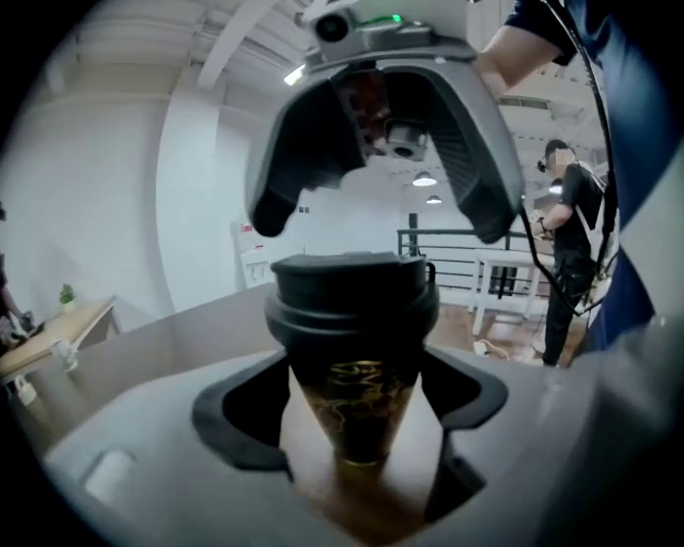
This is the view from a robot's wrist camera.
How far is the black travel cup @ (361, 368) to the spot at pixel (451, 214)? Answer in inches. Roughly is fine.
Somewhere around 203 in.
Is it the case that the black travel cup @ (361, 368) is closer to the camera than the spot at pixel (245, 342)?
Yes
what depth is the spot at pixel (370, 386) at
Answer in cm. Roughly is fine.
8 cm or so.
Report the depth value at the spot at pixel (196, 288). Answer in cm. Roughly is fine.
The depth is 112 cm.
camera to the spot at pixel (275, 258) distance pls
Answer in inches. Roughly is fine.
It's roughly 78 in from the lens.
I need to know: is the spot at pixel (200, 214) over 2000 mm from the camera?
No
